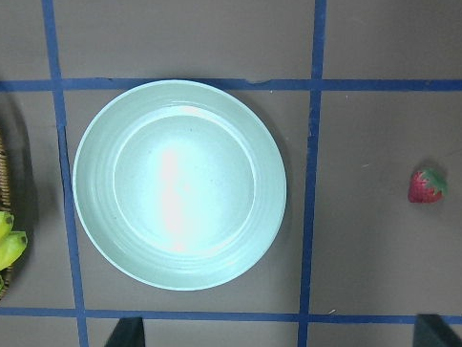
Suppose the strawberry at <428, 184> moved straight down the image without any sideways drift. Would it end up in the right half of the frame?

yes

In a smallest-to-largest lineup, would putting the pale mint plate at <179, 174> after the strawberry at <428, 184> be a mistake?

no

